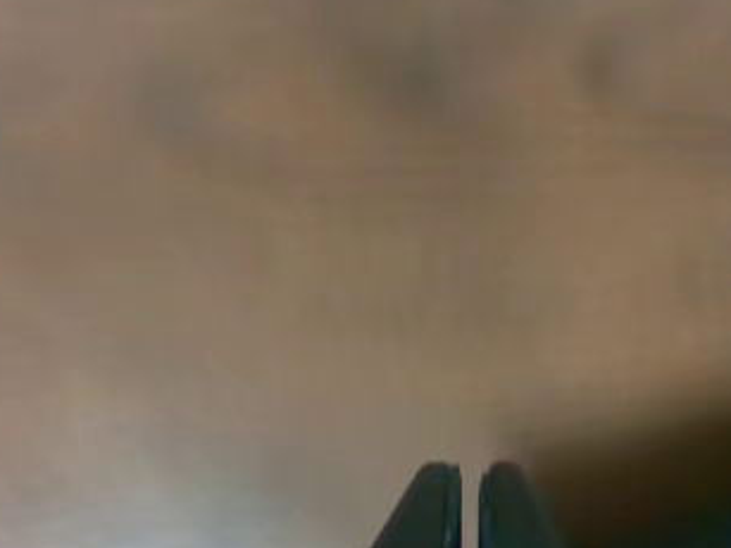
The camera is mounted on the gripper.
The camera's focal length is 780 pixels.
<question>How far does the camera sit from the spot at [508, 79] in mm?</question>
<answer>350 mm</answer>
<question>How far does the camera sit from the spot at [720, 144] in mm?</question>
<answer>360 mm</answer>
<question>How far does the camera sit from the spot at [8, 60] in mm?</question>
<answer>329 mm</answer>
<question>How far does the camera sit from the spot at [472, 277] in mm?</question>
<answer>345 mm</answer>
